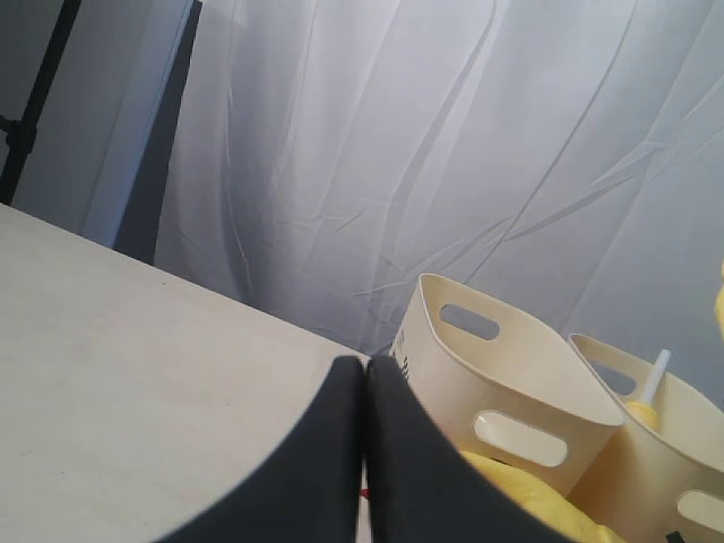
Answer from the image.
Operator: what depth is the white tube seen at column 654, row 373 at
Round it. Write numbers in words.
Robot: Sixty-nine centimetres.
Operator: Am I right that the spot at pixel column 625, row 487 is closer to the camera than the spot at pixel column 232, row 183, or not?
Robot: Yes.
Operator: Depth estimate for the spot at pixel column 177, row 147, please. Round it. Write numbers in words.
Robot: Ninety-three centimetres.
